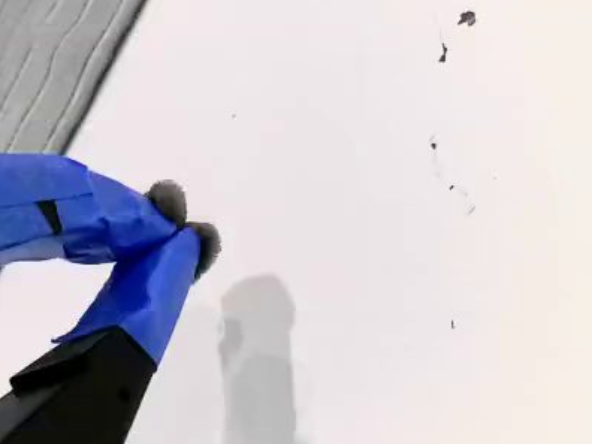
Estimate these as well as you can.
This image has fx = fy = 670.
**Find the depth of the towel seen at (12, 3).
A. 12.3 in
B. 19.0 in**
A

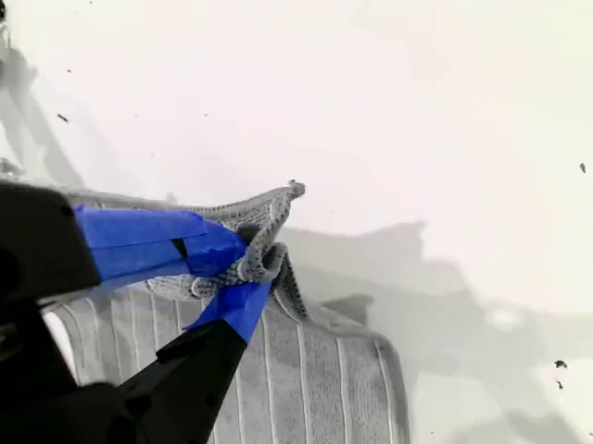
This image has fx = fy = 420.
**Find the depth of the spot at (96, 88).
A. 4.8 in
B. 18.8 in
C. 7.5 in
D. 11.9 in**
D

